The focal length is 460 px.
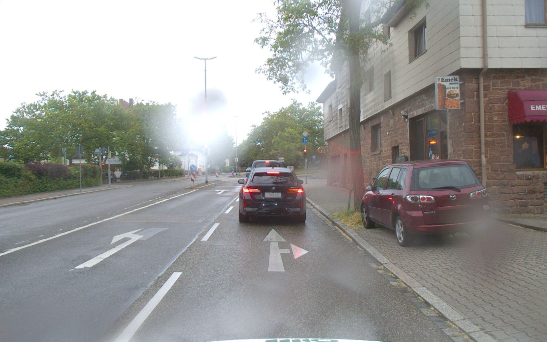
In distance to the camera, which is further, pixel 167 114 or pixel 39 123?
pixel 167 114

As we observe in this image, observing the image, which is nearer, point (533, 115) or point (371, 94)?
point (533, 115)

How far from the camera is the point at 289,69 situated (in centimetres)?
1582

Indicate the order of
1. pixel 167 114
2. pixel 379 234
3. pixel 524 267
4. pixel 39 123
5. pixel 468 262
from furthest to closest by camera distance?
pixel 167 114, pixel 39 123, pixel 379 234, pixel 468 262, pixel 524 267

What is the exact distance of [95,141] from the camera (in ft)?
210

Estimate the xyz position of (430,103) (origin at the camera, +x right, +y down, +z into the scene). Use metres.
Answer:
(5.02, -2.02, 15.19)

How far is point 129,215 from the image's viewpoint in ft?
46.9

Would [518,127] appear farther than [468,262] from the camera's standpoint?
Yes

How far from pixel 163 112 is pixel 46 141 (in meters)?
17.3

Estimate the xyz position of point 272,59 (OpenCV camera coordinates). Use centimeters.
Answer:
(-18, -323, 1445)

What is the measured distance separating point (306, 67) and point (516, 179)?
7.57 meters

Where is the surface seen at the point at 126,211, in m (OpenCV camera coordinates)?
(-5.06, 1.39, 15.39)

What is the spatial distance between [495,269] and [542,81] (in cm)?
831

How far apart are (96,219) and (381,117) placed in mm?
12837

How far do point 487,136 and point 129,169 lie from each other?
57.6 meters

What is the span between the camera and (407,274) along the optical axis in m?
8.07

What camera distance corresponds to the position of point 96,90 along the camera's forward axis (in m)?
63.3

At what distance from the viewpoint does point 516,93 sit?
12.3 meters

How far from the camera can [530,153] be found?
12.9m

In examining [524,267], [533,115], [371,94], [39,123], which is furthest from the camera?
[39,123]

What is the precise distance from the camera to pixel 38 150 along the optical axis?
56.9m

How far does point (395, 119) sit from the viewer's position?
18741 mm

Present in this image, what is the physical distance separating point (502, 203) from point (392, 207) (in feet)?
18.4
